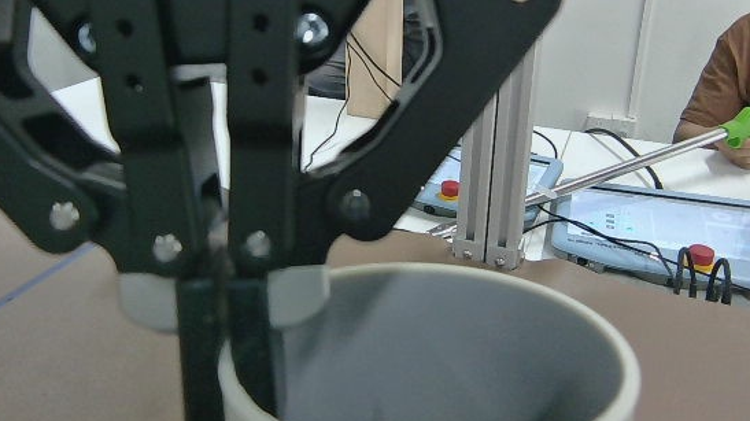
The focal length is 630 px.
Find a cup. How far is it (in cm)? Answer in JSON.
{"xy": [453, 362], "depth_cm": 17.0}
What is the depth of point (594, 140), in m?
1.246
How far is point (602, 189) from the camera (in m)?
0.972
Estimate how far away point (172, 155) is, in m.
0.119
